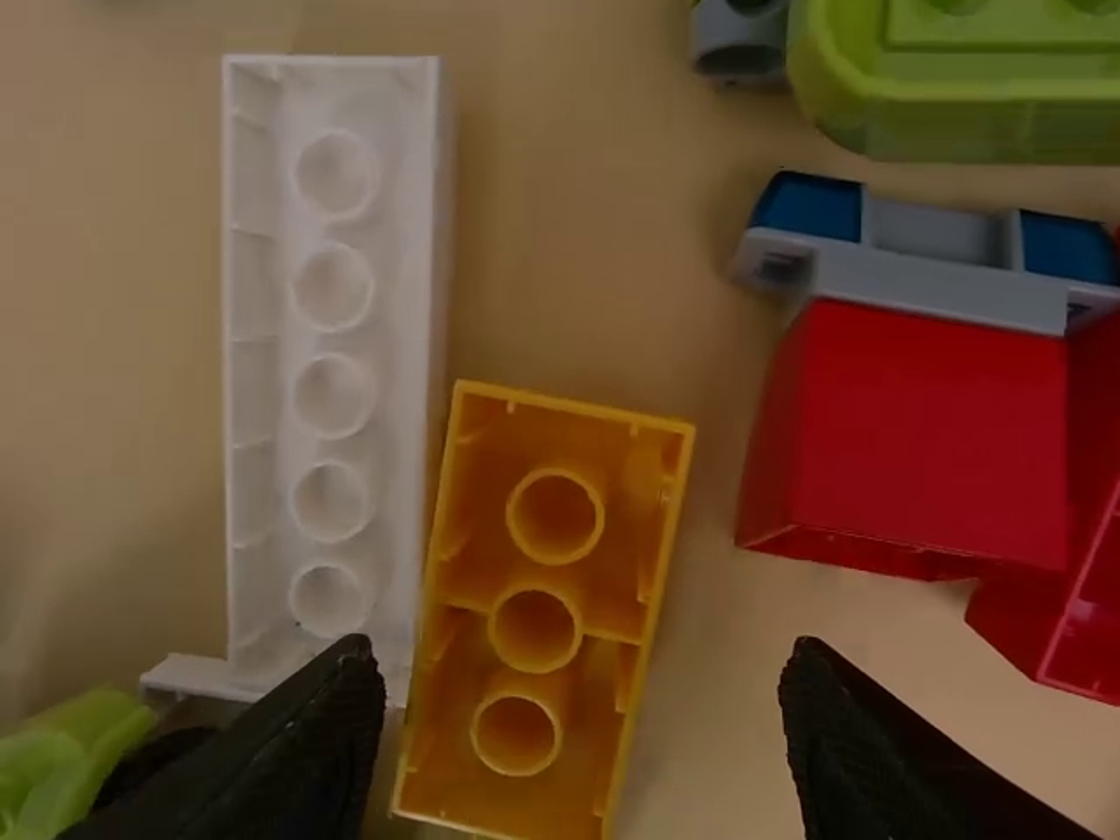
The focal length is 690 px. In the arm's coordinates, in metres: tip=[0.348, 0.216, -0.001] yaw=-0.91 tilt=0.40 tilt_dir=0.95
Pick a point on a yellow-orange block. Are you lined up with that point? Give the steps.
Yellow-orange block: at (557, 508)
Spot straight below the gripper: (579, 669)
Offset right in the image ≈ -0.004 m
Offset up in the image ≈ 0.022 m
Image right, in the arm's axes = (cos(yaw), sin(yaw)) = (cos(-0.91), sin(-0.91)) = (0.614, -0.790)
Image up, in the arm's axes = (-sin(yaw), cos(yaw)) = (0.790, 0.614)
Move = offset right × image right + offset up × image up = -0.004 × (0.614, -0.790) + 0.022 × (0.790, 0.614) = (0.015, 0.017) m
Goal = tip + move = (0.348, 0.216) + (0.015, 0.017) = (0.363, 0.233) m
Length of the move = √(0.015² + 0.017²) = 0.023 m
Lined up (within 0.02 m)? 0.023 ≥ 0.02, so no
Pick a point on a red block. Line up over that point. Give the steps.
Red block: at (907, 450)
Spot straight below the gripper: (579, 669)
Offset right in the image ≈ 0.042 m
Offset up in the image ≈ 0.032 m
Image right, in the arm's axes = (cos(yaw), sin(yaw)) = (cos(-0.91), sin(-0.91)) = (0.614, -0.790)
Image up, in the arm's axes = (-sin(yaw), cos(yaw)) = (0.790, 0.614)
Move = offset right × image right + offset up × image up = 0.042 × (0.614, -0.790) + 0.032 × (0.790, 0.614) = (0.051, -0.014) m
Goal = tip + move = (0.348, 0.216) + (0.051, -0.014) = (0.399, 0.202) m
Length of the move = √(0.051² + (-0.014)²) = 0.053 m
Lined up already (within 0.02 m)? 0.053 ≥ 0.02, so no
